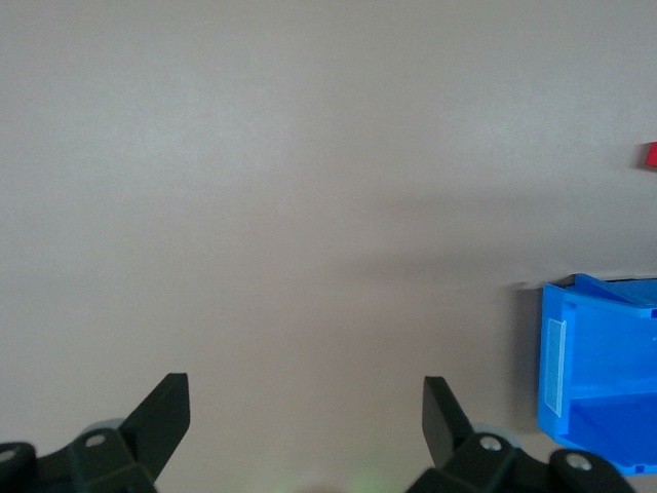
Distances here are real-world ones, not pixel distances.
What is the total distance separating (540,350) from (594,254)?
17.5 cm

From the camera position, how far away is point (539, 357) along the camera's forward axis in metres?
0.654

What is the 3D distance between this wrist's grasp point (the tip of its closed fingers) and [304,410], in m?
0.536

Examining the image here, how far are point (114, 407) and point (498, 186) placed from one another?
70.8 centimetres

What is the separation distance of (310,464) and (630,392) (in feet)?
1.836

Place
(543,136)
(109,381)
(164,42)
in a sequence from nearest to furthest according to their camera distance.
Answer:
(164,42) < (543,136) < (109,381)

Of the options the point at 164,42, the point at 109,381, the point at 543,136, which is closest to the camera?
the point at 164,42

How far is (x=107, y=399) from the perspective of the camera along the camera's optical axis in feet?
2.126

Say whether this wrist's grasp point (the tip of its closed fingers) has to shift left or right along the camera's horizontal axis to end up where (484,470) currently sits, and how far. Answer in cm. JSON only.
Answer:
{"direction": "right", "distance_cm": 4.7}

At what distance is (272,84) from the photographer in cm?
56.0

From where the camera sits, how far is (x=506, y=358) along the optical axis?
65.3cm

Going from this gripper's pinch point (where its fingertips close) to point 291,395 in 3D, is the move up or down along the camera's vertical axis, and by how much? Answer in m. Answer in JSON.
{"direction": "down", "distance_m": 0.176}

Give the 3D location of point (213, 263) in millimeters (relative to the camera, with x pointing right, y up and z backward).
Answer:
(-182, -19, -609)

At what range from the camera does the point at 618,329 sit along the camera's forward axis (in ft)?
2.126

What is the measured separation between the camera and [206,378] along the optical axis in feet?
2.113

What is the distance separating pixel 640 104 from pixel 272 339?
0.657m

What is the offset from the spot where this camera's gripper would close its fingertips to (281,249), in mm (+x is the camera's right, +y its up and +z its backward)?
(-66, 65, -444)

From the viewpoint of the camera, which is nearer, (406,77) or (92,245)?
(406,77)

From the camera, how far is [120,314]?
24.46 inches

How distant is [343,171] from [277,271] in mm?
182

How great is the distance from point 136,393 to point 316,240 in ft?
1.282

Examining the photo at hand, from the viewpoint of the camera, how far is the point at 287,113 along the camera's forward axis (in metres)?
0.569

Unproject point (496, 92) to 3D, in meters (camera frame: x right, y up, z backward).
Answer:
(0.238, 0.228, -0.571)

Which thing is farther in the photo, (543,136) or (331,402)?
(331,402)

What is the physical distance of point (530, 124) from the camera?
581 millimetres

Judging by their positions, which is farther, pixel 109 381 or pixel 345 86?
pixel 109 381

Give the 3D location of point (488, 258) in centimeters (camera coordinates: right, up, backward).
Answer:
(24.4, -1.2, -61.8)
